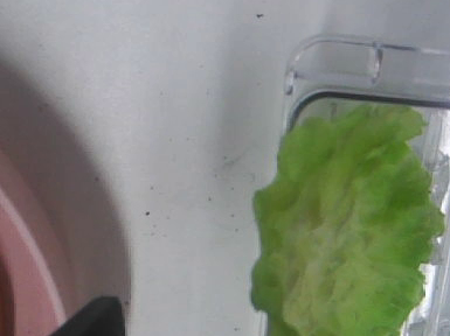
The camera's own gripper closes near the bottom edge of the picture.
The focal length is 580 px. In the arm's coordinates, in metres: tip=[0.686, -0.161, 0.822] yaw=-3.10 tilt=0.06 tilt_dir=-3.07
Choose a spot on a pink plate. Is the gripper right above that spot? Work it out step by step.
Pink plate: at (12, 215)
Where the gripper would land: (281, 329)
Offset right in the picture ≈ -0.068 m
Offset up in the picture ≈ 0.006 m
Picture right, in the arm's axes = (cos(yaw), sin(yaw)) = (cos(-3.10), sin(-3.10)) = (-0.999, -0.042)
Picture up, in the arm's axes = (-sin(yaw), cos(yaw)) = (0.042, -0.999)
Move = offset right × picture right + offset up × picture up = -0.068 × (-0.999, -0.042) + 0.006 × (0.042, -0.999) = (0.068, -0.003) m
Goal = tip + move = (0.686, -0.161) + (0.068, -0.003) = (0.754, -0.164) m
Length of the move = √(0.068² + (-0.003)²) = 0.068 m
Lined up (within 0.02 m)? 0.068 ≥ 0.02, so no
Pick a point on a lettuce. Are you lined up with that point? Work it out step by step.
Lettuce: at (348, 221)
Where the gripper would land: (281, 329)
Offset right in the picture ≈ 0.026 m
Offset up in the picture ≈ -0.004 m
Picture right, in the arm's axes = (cos(yaw), sin(yaw)) = (cos(-3.10), sin(-3.10)) = (-0.999, -0.042)
Picture up, in the arm's axes = (-sin(yaw), cos(yaw)) = (0.042, -0.999)
Move = offset right × picture right + offset up × picture up = 0.026 × (-0.999, -0.042) + (-0.004) × (0.042, -0.999) = (-0.026, 0.003) m
Goal = tip + move = (0.686, -0.161) + (-0.026, 0.003) = (0.660, -0.158) m
Length of the move = √((-0.026)² + 0.003²) = 0.026 m
Lined up (within 0.02 m)? 0.026 ≥ 0.02, so no
